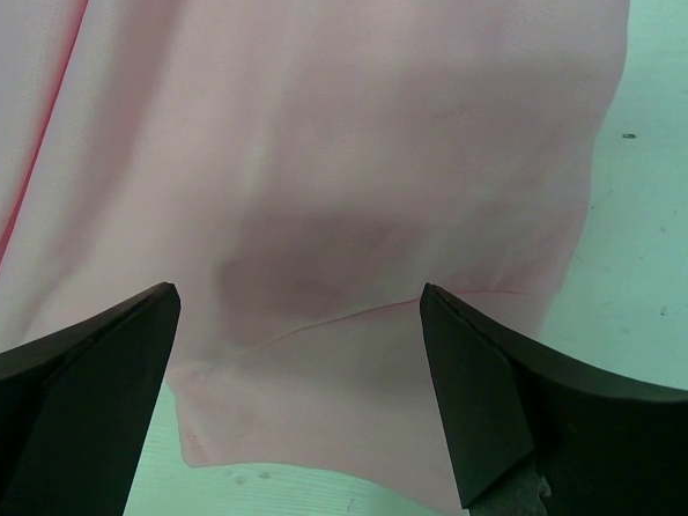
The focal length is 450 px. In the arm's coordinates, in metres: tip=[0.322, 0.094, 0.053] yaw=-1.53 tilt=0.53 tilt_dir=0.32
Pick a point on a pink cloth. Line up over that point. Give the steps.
Pink cloth: at (303, 140)
Spot straight below the gripper: (320, 247)
Gap right in the image ≈ -0.007 m
Gap up in the image ≈ 0.044 m
Image right, in the arm's axes = (cos(yaw), sin(yaw)) = (cos(-1.53), sin(-1.53)) = (0.041, -0.999)
Image up, in the arm's axes = (-sin(yaw), cos(yaw)) = (0.999, 0.041)
Move = gap right * image right + gap up * image up = -0.007 * (0.041, -0.999) + 0.044 * (0.999, 0.041) = (0.044, 0.009) m
Target = tip + move = (0.322, 0.094) + (0.044, 0.009) = (0.366, 0.103) m
Length of the move = sqrt(0.044^2 + 0.009^2) = 0.045 m
Already lined up (within 0.02 m)? 0.045 >= 0.02, so no
